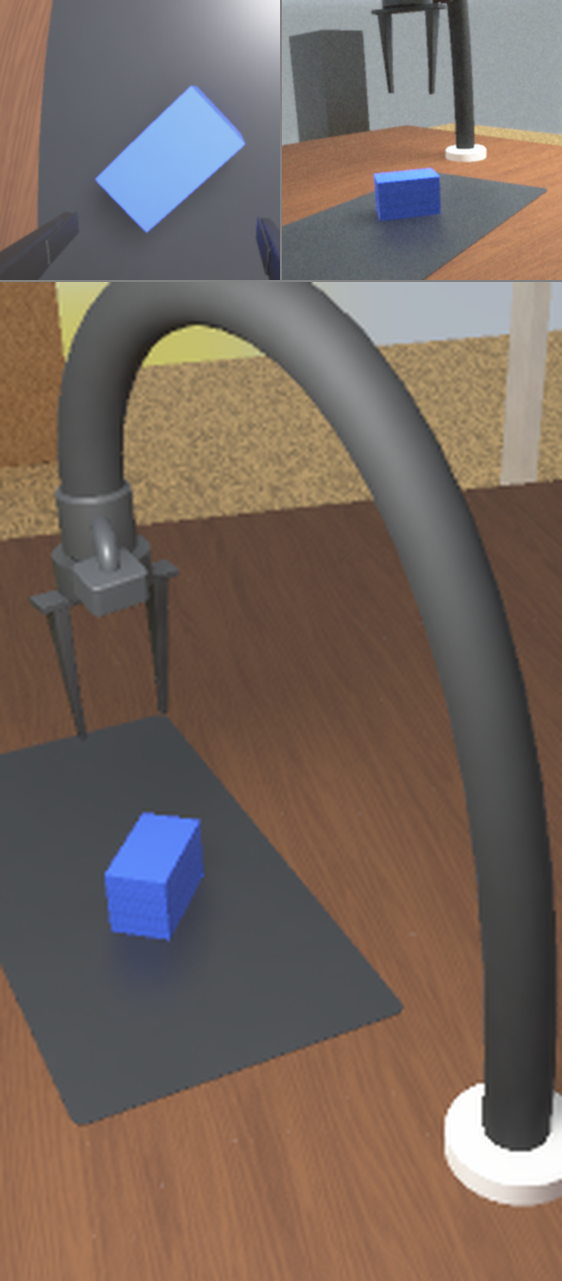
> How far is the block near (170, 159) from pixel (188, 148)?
The 3D distance between the block near (170, 159) and pixel (188, 148) comes to 1.3 centimeters.
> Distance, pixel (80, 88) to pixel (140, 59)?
distance from pixel (80, 88) to pixel (140, 59) is roughly 5.4 centimeters
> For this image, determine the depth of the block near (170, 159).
In camera coordinates, the block near (170, 159) has a depth of 24.6 centimeters.
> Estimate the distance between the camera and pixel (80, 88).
From where the picture was taken, pixel (80, 88) is about 31.1 centimeters away.
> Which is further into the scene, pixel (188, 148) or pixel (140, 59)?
Given pixel (188, 148) and pixel (140, 59), the farther one from the lens is pixel (140, 59).
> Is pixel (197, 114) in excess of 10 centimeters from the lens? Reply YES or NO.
YES
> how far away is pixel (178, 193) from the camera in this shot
Pixel (178, 193) is at a depth of 24.8 centimeters.
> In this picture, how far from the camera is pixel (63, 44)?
By my estimate, pixel (63, 44) is 30.9 centimeters from the camera.
